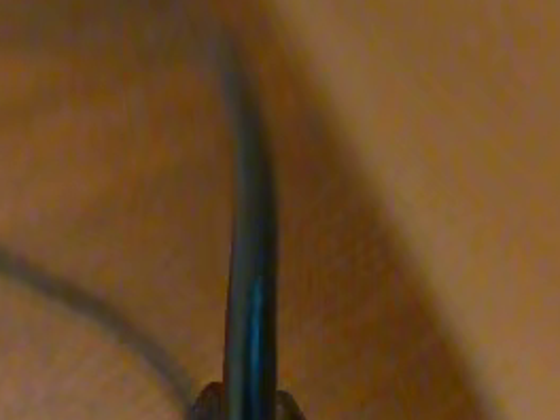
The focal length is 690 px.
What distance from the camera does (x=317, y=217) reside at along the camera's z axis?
342 millimetres

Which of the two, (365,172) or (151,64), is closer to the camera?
(151,64)

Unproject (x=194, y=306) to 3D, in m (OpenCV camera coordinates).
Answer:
(-0.037, 0.041, 0.297)

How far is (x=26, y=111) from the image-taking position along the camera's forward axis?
0.930ft

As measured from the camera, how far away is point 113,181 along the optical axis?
295 mm

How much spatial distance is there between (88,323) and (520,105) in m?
0.212

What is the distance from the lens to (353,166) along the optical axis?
0.363 m

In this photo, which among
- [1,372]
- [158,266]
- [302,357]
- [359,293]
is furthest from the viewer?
[359,293]

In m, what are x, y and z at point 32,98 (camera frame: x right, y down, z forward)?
(-0.105, -0.047, 0.286)

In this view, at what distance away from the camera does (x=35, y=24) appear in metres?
0.296

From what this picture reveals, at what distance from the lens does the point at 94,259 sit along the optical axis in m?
0.282

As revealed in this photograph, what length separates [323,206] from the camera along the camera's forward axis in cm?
34.6

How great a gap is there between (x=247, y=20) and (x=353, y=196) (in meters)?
0.107

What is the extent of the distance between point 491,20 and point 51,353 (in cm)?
23.5

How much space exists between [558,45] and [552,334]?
144 millimetres

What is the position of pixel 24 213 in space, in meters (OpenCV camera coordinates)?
(-0.103, 0.001, 0.273)

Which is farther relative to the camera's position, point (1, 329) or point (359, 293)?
point (359, 293)

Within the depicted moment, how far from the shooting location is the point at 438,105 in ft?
1.132

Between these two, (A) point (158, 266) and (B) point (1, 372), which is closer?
(B) point (1, 372)

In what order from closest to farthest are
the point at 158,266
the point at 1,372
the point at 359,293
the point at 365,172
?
1. the point at 1,372
2. the point at 158,266
3. the point at 359,293
4. the point at 365,172

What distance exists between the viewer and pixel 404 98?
357mm

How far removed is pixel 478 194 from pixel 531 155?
0.037 meters

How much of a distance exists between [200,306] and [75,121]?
9.6cm
